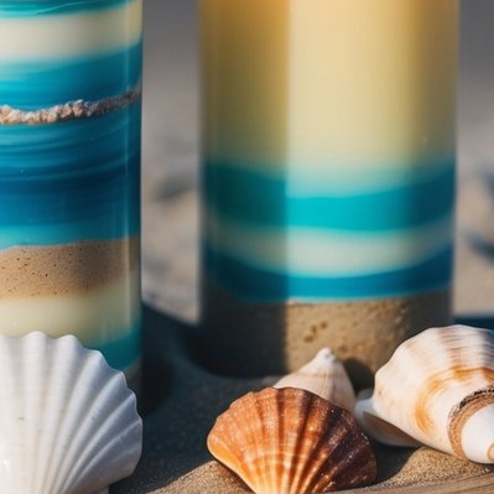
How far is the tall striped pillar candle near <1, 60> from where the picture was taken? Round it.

0.75 m

